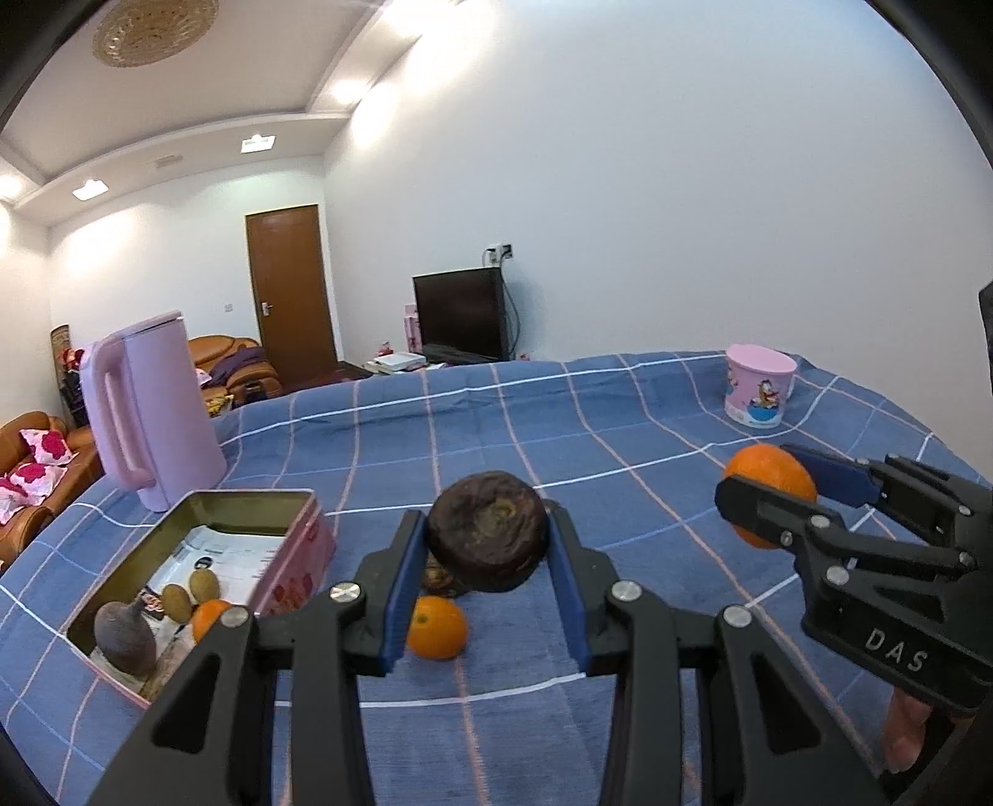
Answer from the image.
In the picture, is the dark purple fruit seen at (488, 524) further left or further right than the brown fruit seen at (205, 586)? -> Right
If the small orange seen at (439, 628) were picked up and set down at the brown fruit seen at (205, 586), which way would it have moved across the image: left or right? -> Left
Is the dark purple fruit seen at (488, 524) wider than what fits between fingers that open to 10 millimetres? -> Yes
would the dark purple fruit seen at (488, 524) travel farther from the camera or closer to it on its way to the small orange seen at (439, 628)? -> Farther
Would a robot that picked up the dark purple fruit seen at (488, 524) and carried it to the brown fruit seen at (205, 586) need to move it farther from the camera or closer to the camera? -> Farther
